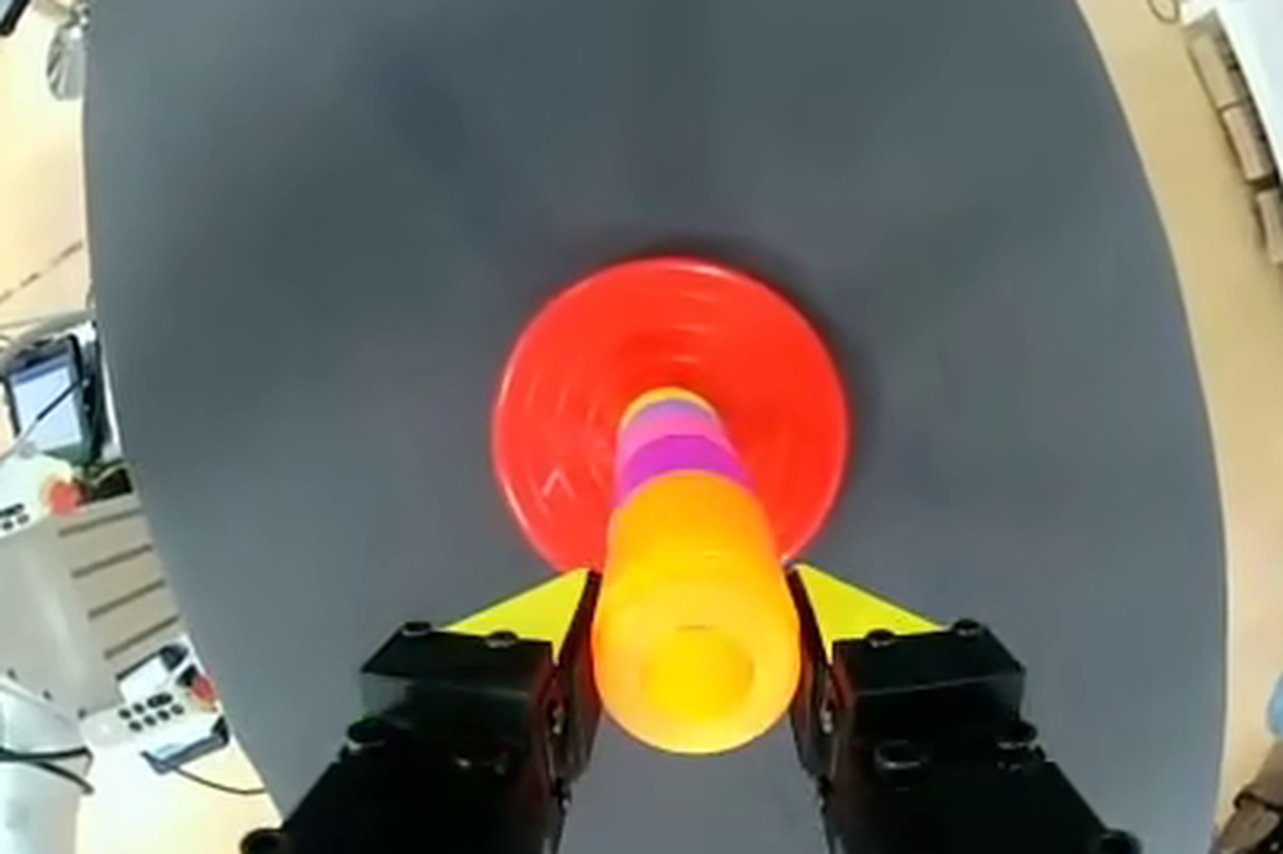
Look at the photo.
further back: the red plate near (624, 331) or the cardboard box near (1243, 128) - the cardboard box
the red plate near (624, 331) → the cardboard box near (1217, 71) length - 58 in
